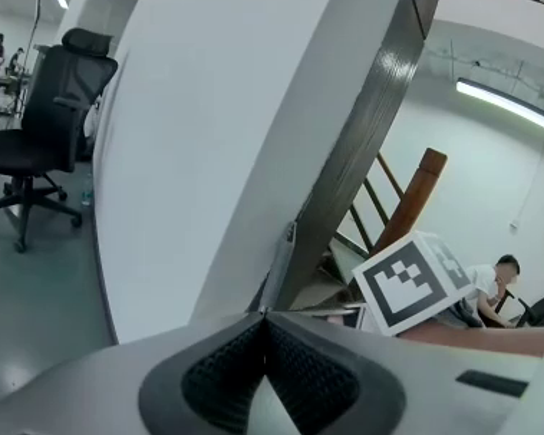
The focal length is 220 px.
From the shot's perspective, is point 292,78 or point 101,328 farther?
point 101,328

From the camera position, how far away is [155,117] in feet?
1.377

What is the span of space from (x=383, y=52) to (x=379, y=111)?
87mm

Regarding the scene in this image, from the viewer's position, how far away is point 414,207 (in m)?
1.304

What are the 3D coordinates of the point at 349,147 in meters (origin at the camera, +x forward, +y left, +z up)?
(0.284, -0.108, 0.097)

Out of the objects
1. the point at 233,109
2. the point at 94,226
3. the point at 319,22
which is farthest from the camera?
the point at 94,226

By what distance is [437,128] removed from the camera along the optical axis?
7.254 ft

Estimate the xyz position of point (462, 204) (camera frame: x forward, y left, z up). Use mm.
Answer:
(2101, -2268, 136)

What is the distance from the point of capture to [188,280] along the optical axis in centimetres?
28.4

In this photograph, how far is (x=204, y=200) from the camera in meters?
0.262

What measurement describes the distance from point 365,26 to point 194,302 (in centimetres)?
40.2

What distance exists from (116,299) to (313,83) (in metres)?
0.839

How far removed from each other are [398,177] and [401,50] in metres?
2.804

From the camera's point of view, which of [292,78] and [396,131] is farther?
[396,131]

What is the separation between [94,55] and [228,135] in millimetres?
1360

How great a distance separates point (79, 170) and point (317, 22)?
7.280 ft

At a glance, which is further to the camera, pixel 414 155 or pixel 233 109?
pixel 414 155

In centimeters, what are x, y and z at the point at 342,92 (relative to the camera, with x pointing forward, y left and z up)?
(22.0, -8.1, 14.2)

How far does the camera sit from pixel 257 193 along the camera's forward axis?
0.752 ft

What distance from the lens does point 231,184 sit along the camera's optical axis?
0.229 metres

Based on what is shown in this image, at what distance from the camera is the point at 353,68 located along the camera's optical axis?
209 millimetres

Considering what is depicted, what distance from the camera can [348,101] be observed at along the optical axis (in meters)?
0.232

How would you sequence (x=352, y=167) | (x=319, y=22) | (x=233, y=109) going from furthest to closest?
(x=352, y=167), (x=233, y=109), (x=319, y=22)
